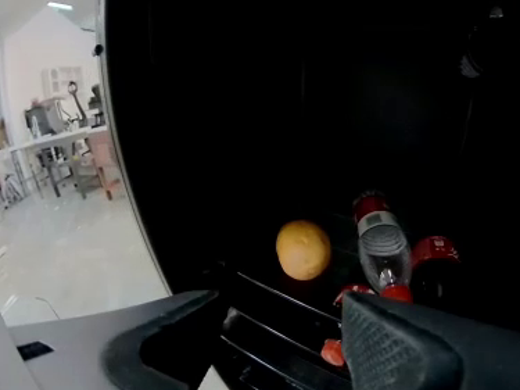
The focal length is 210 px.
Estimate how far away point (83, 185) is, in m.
2.268
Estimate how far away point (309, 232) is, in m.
0.248
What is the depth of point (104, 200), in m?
2.007
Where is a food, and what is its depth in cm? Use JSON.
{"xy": [304, 246], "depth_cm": 23.7}
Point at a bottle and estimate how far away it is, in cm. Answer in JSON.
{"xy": [383, 249], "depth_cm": 25.4}
